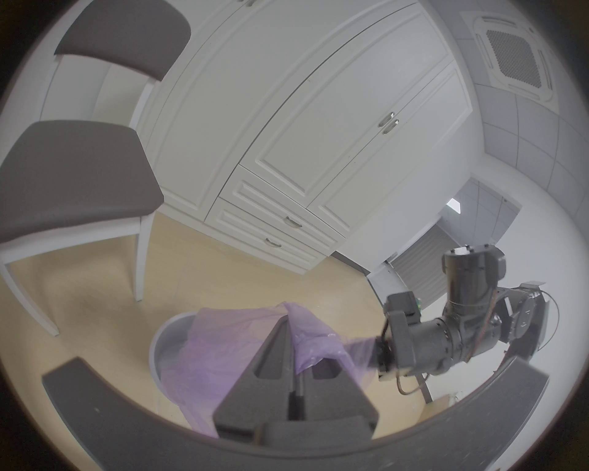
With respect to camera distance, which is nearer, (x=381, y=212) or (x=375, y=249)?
(x=381, y=212)

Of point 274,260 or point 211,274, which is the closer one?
point 211,274

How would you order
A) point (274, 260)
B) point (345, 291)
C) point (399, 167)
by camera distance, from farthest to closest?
1. point (345, 291)
2. point (274, 260)
3. point (399, 167)

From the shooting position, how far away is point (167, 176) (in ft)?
1.872

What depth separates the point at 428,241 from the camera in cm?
482.5

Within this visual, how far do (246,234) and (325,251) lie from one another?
0.534 meters

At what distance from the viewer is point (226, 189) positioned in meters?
0.677

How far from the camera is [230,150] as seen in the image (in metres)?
0.576

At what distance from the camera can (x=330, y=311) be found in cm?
112.5

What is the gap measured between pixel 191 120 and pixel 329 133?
0.565 metres

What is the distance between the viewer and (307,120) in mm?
554

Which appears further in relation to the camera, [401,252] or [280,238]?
[401,252]

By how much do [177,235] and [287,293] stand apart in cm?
70.4

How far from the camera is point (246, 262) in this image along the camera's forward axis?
903mm

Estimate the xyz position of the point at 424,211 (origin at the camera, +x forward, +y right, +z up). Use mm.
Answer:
(1804, 1805, 349)

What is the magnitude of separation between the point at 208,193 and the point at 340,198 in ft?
2.182

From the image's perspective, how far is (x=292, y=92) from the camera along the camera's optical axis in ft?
1.553

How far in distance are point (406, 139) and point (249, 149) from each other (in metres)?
0.795

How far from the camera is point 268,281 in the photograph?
3.010 ft

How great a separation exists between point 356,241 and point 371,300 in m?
0.817

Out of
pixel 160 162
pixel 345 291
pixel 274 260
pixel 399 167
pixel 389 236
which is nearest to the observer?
pixel 160 162

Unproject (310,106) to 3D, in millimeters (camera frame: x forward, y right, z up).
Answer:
(517, 65, 514)

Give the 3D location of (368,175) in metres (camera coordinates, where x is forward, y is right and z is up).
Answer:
(0.762, 0.389, 0.319)
